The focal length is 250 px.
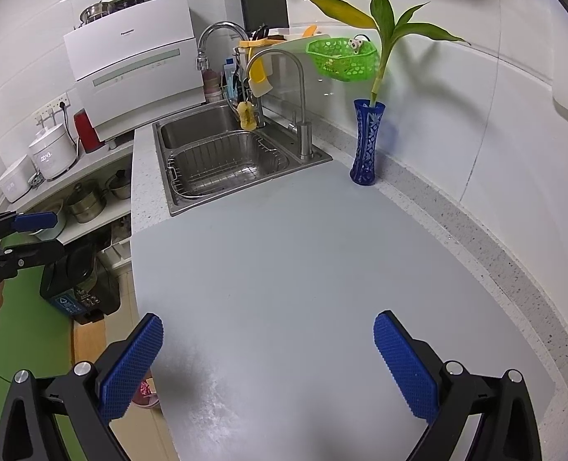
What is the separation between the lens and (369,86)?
0.46 meters

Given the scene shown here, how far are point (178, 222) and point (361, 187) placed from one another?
0.39m

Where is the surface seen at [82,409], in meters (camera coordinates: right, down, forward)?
(-0.056, 0.050, 0.040)

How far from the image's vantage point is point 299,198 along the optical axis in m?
0.50

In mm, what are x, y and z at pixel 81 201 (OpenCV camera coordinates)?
(-1129, -180, 1082)

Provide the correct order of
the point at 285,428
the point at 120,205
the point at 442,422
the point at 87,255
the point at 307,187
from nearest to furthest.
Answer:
the point at 442,422, the point at 285,428, the point at 307,187, the point at 87,255, the point at 120,205

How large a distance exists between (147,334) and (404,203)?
0.51 metres

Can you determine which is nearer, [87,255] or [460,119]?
[460,119]

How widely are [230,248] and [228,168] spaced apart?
19.40 inches

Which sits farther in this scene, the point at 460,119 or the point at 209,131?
the point at 209,131

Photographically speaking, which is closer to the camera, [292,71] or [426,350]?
[426,350]

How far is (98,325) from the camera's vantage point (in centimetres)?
114.4

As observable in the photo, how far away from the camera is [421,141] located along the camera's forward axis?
1.338ft

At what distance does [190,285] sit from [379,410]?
1.050ft

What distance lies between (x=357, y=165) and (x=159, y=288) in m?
0.45

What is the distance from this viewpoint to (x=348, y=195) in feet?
1.64

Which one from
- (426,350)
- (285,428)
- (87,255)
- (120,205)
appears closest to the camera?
(426,350)

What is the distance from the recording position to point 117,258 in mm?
1356

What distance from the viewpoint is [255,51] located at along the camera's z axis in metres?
0.47

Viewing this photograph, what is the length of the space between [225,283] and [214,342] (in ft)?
0.31

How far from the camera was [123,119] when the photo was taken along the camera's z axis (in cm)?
90.1

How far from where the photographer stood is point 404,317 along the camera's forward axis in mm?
310

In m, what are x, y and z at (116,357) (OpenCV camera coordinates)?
(-0.059, 0.045, 0.067)
